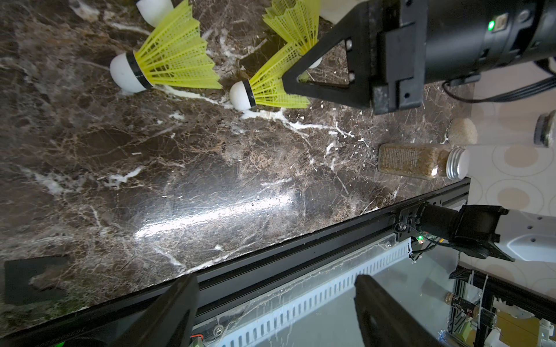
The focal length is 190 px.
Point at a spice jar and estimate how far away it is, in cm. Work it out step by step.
Location: (425, 162)
Endpoints: (423, 178), (424, 144)
Apparent span = sqrt((424 - 423)**2 + (178 - 144)**2) = 34 px
Real span ~ 5.0 cm
Distance from the camera = focal length * real span / apparent span = 190 * 5.0 / 34 = 27.9 cm
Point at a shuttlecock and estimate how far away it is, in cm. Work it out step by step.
Location: (170, 60)
Endpoints: (112, 78), (206, 42)
Apparent span = sqrt((206 - 112)**2 + (78 - 42)**2) = 101 px
Real span ~ 7.7 cm
Distance from the camera = focal length * real span / apparent span = 190 * 7.7 / 101 = 14.5 cm
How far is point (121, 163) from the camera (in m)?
0.174
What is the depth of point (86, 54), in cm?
15.4
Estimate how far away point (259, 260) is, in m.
0.261
